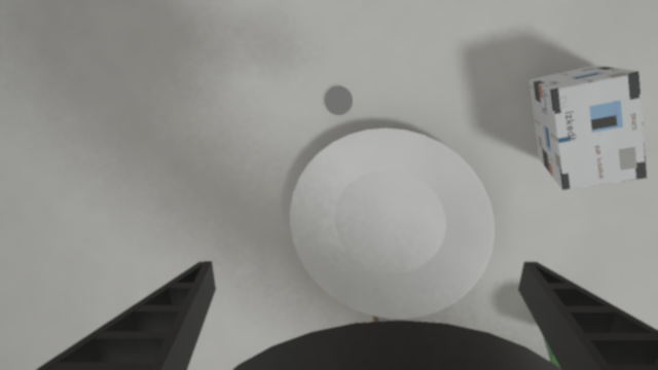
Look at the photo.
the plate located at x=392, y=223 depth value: 38 centimetres
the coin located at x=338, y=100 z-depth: 37 centimetres
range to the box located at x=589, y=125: 25 centimetres
